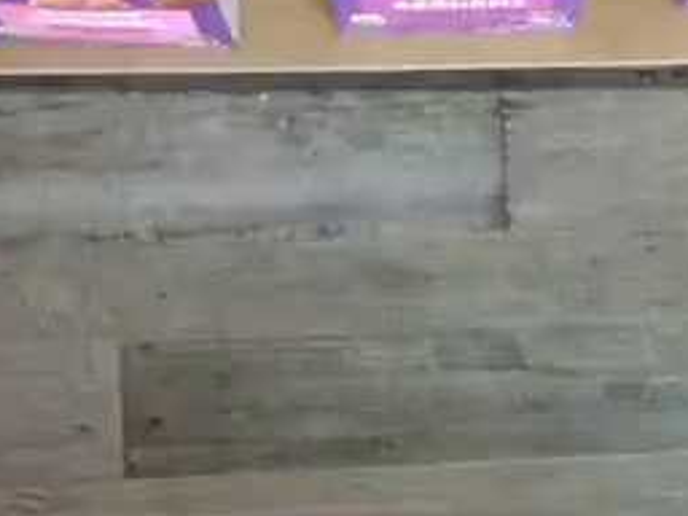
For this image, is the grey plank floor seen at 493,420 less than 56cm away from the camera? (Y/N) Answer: N
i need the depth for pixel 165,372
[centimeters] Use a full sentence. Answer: The range from the camera to pixel 165,372 is 100.2cm.
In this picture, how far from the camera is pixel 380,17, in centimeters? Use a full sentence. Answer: The z-distance from the camera to pixel 380,17 is 92.5cm.
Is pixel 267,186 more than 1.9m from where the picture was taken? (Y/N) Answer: N
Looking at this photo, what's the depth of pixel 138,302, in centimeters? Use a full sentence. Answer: Along the camera's viewing axis, pixel 138,302 is 101.1cm out.
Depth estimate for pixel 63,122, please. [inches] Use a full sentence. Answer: Seen from the camera, pixel 63,122 lies at a depth of 40.8in.
